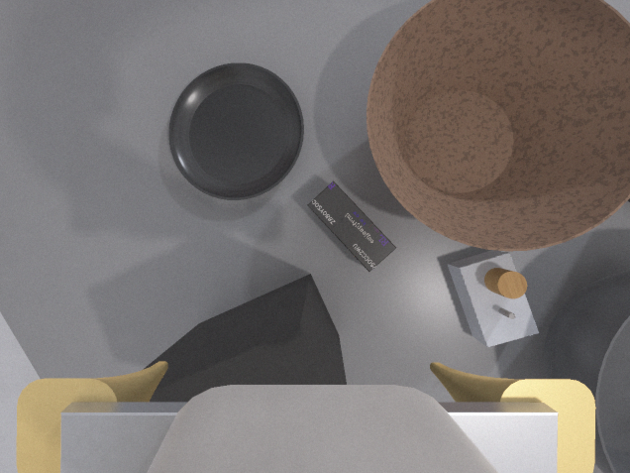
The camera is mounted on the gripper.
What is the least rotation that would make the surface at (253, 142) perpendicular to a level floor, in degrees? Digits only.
90
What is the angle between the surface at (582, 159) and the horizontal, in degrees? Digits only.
61
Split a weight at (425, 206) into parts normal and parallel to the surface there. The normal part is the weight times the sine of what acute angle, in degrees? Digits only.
29
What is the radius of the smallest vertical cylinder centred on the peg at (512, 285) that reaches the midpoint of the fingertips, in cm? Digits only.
16
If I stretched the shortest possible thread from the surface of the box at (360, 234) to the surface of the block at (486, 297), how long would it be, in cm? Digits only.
6
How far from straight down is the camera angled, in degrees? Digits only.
2
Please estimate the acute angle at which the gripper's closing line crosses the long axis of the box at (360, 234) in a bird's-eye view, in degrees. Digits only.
47
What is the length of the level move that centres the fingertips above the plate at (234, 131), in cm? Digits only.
17
